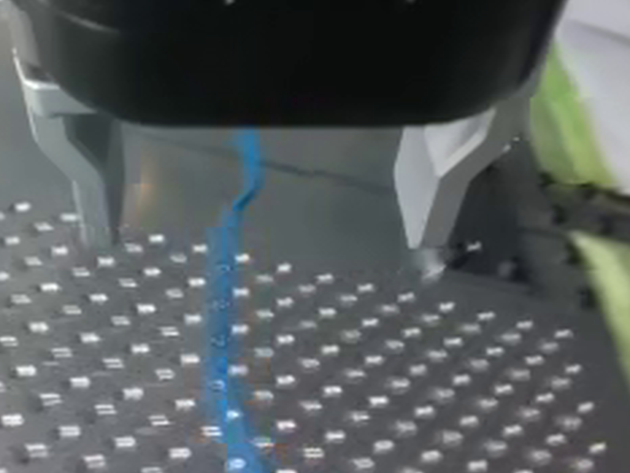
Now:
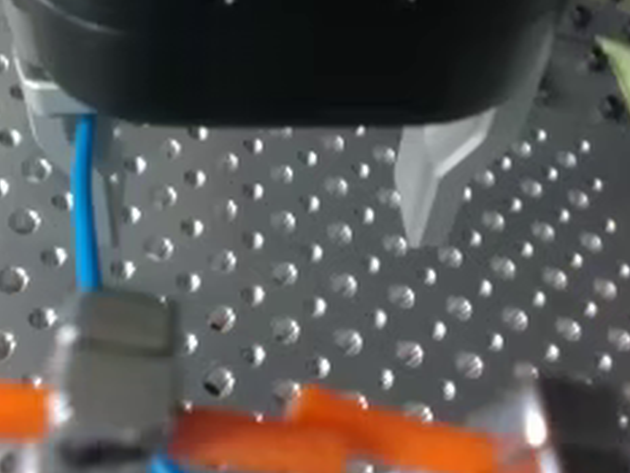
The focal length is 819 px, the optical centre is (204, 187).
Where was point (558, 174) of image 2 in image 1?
[538, 358]
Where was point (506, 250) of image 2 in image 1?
[494, 427]
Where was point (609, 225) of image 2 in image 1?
[584, 404]
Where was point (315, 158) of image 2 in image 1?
[331, 345]
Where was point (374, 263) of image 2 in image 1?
[382, 440]
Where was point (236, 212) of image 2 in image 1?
[267, 394]
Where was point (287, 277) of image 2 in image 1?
[310, 452]
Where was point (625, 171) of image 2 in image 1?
[597, 355]
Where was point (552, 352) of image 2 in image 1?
out of view
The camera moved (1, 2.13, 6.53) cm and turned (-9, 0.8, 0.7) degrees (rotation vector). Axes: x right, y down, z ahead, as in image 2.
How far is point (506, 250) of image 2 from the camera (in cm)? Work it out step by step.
Match in image 1: (494, 427)
Lens distortion: small
With the camera's turn undone = (494, 427) rotated by (9, -0.8, -0.7) degrees = (474, 288)
Parallax in y = 288 - 250 = 38 px
Pixels from centre = 288 - 187 = 101 px
Depth = (focal length * move down - pixels from centre * move ahead) / parallax = (819 * 2.13 - 101 * 6.53) / 38 = (1744.47 - 659.53) / 38 = 1084.94 / 38 = 28.6 cm
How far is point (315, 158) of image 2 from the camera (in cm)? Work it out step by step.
Match in image 1: (331, 345)
Lens distortion: small
With the camera's turn undone = (331, 345) rotated by (9, -0.8, -0.7) degrees = (318, 213)
Parallax in y = 213 - 158 = 55 px
Pixels from centre = 213 - 187 = 26 px
Depth = (focal length * move down - pixels from centre * move ahead) / parallax = (819 * 2.13 - 26 * 6.53) / 55 = (1744.47 - 169.78) / 55 = 1574.69 / 55 = 28.6 cm
